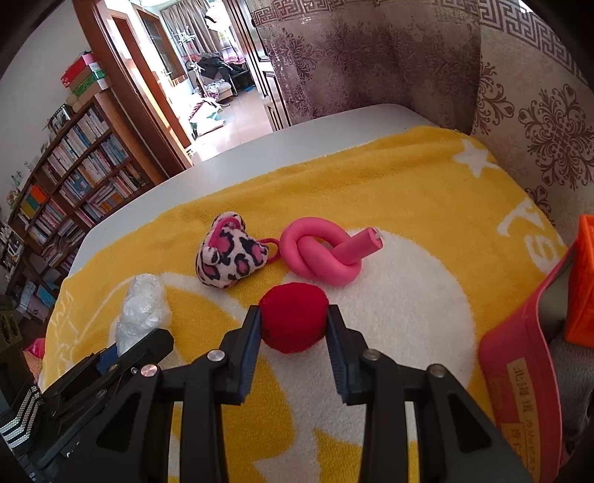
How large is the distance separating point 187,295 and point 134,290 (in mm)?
55

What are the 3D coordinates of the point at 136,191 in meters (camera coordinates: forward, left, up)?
(1.281, 1.094, 0.438)

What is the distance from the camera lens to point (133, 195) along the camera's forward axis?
128.7cm

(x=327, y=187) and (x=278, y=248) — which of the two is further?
(x=327, y=187)

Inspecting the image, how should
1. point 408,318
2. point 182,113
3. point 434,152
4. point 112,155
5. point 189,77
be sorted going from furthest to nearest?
point 189,77 > point 182,113 > point 112,155 > point 434,152 > point 408,318

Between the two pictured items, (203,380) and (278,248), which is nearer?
(203,380)

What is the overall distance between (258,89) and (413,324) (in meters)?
1.527

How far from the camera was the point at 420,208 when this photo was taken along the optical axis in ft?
0.565

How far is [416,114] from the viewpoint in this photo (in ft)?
0.941

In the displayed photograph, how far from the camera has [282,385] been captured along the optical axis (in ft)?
0.408

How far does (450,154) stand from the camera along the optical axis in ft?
0.635

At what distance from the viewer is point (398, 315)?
0.130 meters

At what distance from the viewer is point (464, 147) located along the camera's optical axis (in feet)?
0.616

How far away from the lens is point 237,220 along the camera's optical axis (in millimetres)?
167

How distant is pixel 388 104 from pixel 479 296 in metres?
0.376

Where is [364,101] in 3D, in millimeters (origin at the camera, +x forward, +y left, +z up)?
(361, -141, 299)

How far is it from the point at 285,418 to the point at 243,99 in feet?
13.435

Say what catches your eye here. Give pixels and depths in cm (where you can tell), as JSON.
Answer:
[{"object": "red pompom", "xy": [293, 316], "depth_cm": 11.1}, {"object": "knotted pink foam tube", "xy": [320, 253], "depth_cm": 14.5}, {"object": "orange block", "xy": [583, 279]}, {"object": "red container", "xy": [520, 367]}, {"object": "leopard-print plush", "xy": [232, 256], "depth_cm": 15.4}]
